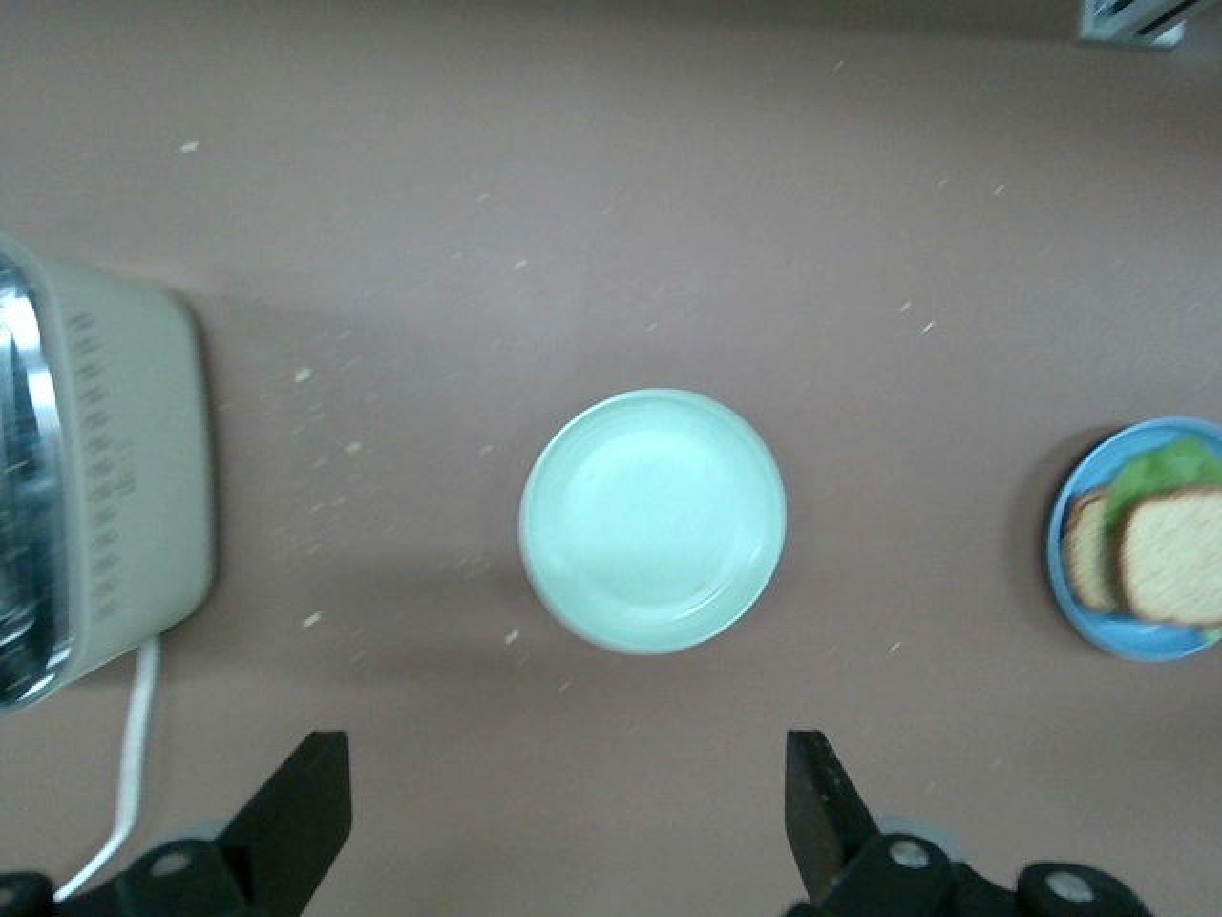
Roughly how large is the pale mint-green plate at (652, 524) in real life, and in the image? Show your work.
Real size ≈ 20.4 cm
Edge pixels: (557, 617), (747, 426)
Size in the image = √((747 − 557)² + (617 − 426)²) = 269 px
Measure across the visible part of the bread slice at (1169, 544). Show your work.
Real size ≈ 9.9 cm
Edge pixels: (1169, 493), (1169, 621)
Size in the image = 621 − 493 = 128 px
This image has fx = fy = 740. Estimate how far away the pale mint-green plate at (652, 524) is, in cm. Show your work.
Distance = focal length × real size ÷ size in the image = 740 × 20.4 ÷ 269 = 56.1 cm
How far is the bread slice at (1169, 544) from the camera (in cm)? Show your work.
Distance = focal length × real size ÷ size in the image = 740 × 9.9 ÷ 128 = 57.2 cm
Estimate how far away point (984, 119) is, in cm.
58.1
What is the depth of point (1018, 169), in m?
0.586
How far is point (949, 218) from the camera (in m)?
0.584
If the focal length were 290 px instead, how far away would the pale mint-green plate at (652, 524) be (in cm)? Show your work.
Distance = focal length × real size ÷ size in the image = 290 × 20.4 ÷ 269 = 22.0 cm
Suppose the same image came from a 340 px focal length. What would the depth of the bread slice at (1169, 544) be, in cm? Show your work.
Distance = focal length × real size ÷ size in the image = 340 × 9.9 ÷ 128 = 26.3 cm
